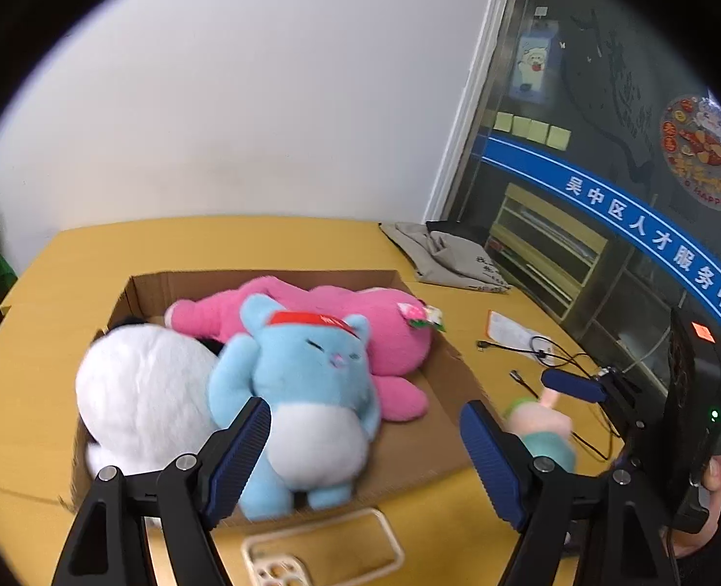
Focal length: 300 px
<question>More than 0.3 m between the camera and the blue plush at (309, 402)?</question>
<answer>no</answer>
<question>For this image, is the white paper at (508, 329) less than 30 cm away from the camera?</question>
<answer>no</answer>
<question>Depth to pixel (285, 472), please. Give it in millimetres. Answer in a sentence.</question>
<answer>From where the picture was taken, pixel (285, 472) is about 194 mm away.</answer>
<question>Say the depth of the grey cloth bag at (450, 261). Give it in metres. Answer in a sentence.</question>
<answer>From the lens, the grey cloth bag at (450, 261) is about 0.749 m away.</answer>
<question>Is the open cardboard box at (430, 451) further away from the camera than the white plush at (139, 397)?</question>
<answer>yes</answer>
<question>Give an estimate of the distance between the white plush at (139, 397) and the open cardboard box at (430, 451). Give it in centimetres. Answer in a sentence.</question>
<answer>The open cardboard box at (430, 451) lies at a distance from the white plush at (139, 397) of about 32.7 cm.</answer>
